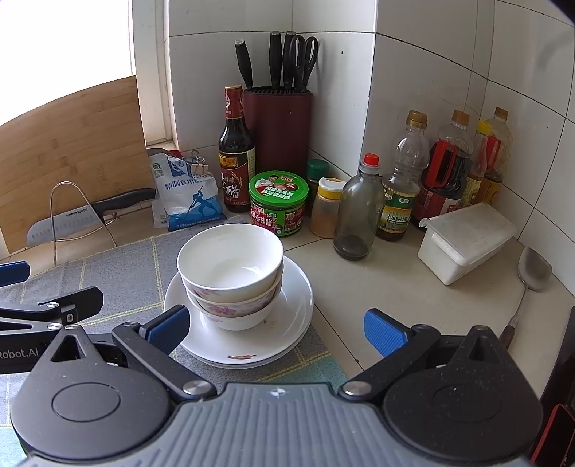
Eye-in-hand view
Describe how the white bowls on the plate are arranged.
The bowls are stacked one inside another on the plate.

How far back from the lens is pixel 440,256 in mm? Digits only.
381

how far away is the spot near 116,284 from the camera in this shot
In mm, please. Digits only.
354

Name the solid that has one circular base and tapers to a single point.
That solid is a cone.

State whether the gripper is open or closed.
It is open.

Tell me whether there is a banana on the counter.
No, there is no banana on the counter.

